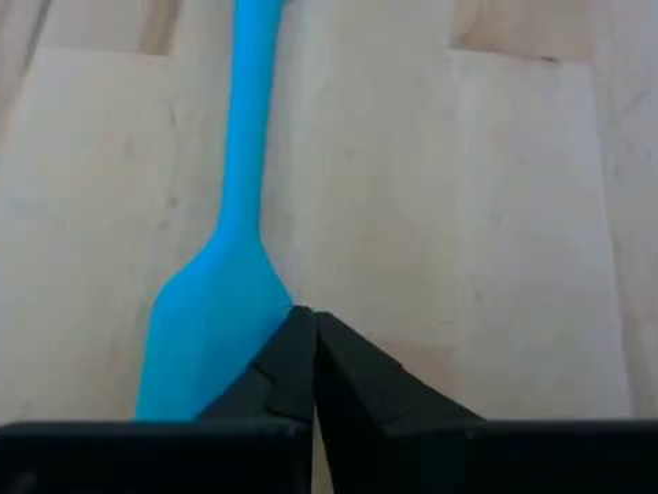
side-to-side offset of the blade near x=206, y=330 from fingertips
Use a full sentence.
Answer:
The lateral shift required before the jaws line up with the blade near x=206, y=330 is 1.0 in to the left.
